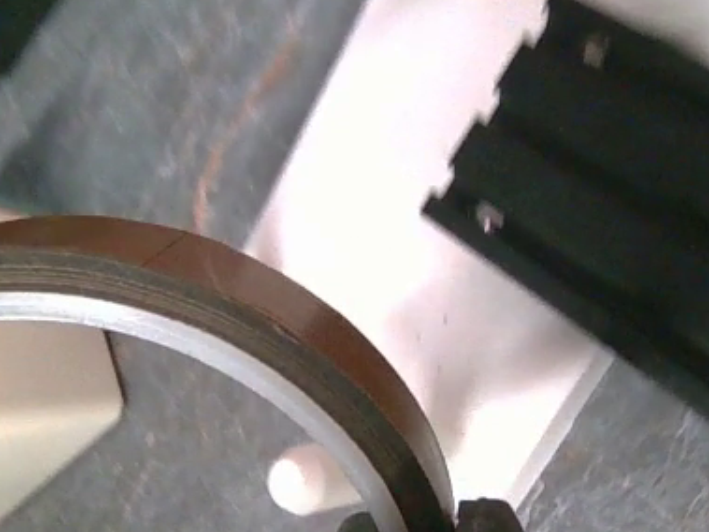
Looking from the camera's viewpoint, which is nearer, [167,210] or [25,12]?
[167,210]

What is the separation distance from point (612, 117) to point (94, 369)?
0.222m

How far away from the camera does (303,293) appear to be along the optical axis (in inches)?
3.61

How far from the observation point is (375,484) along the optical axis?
0.079 m

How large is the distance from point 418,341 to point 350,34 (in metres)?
0.108

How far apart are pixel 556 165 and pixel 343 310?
8.4cm

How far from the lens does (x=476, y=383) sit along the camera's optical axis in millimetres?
184

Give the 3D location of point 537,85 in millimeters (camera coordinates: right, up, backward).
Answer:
(39, 39, -155)

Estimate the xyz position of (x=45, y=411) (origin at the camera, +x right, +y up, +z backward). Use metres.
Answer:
(-0.110, -0.052, -0.264)

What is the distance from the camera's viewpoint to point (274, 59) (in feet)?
0.861

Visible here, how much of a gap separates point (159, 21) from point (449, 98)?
6.28 inches

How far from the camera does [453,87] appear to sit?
0.198 m

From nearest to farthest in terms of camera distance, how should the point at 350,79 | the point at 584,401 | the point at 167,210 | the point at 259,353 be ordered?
the point at 259,353
the point at 584,401
the point at 350,79
the point at 167,210

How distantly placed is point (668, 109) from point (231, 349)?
4.20 inches

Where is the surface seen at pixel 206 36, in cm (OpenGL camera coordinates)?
(-5.6, 8.8, -28.7)

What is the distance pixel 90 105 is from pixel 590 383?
25.4 centimetres

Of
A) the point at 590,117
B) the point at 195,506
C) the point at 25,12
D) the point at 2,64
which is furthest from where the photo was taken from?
the point at 2,64

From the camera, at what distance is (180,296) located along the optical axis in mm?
76

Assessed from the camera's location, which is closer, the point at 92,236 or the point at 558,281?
the point at 92,236

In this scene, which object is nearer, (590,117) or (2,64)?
(590,117)

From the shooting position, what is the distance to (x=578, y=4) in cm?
15.4

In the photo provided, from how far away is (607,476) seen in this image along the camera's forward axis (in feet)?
0.574

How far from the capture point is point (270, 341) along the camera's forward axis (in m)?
0.077
